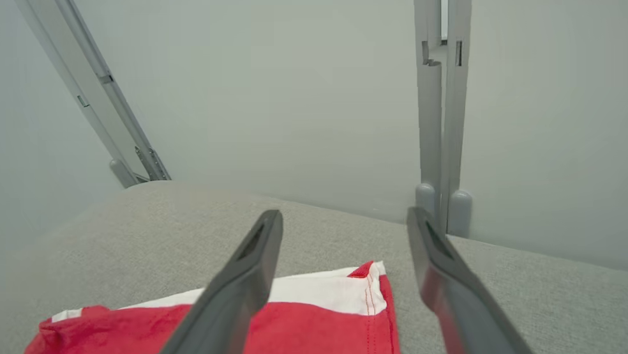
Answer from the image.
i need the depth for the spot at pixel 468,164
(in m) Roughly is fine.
0.54
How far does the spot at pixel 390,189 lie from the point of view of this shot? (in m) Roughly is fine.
0.68
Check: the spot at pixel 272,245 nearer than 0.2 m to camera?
yes
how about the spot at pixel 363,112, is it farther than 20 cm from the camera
yes
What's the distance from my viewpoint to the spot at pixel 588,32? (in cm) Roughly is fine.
37
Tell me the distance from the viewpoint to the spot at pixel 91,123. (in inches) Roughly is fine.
41
